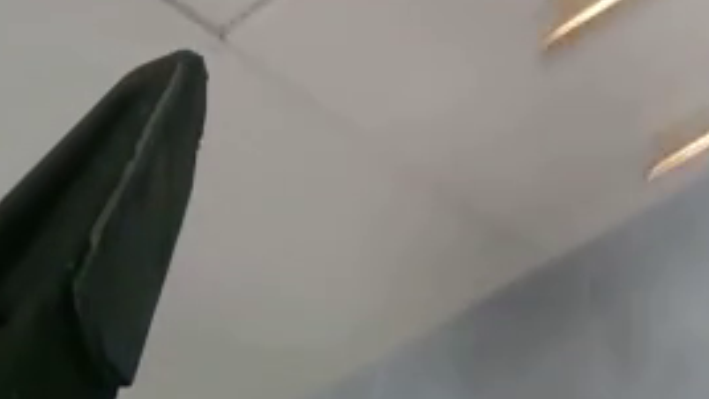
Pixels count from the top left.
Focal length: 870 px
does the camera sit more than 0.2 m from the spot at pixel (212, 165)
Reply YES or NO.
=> YES
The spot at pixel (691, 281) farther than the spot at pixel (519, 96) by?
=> roughly 0.256 m
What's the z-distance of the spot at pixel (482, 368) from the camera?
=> roughly 0.898 m
